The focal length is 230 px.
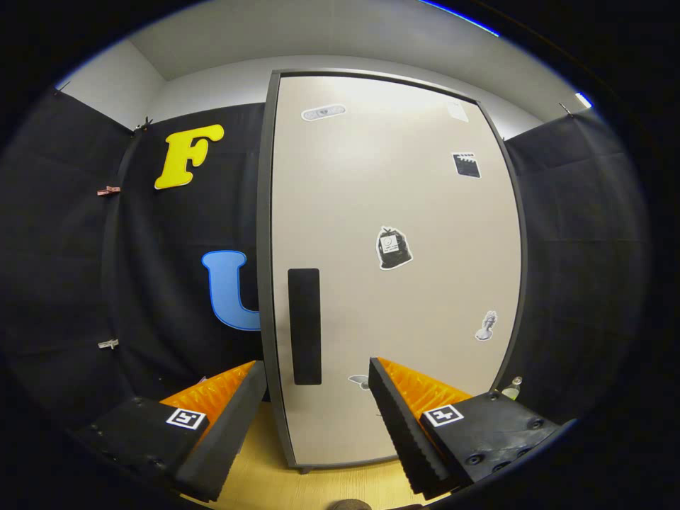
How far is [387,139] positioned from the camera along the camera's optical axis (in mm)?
250

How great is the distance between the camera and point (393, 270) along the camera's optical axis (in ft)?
0.82

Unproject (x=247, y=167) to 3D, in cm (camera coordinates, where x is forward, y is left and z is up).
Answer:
(68.5, 30.2, 34.2)

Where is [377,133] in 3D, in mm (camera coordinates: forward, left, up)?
(249, -50, 172)

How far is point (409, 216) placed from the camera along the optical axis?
0.824ft

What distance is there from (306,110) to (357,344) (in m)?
0.33

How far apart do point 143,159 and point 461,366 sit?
3.932 ft

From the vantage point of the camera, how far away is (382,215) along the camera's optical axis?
24.8 cm

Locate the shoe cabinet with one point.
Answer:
[396, 269]

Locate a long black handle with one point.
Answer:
[305,325]

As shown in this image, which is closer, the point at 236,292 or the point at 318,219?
the point at 318,219

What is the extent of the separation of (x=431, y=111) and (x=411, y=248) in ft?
0.79

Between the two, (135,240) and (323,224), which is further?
(135,240)

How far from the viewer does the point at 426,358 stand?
0.26 m

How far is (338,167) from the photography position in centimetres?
24.3

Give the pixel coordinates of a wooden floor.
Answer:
[319, 489]

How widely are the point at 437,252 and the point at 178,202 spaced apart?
2.613 feet

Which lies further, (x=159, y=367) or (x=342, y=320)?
(x=159, y=367)

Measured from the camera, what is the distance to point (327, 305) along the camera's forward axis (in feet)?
0.79

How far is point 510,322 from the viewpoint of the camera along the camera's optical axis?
0.27m
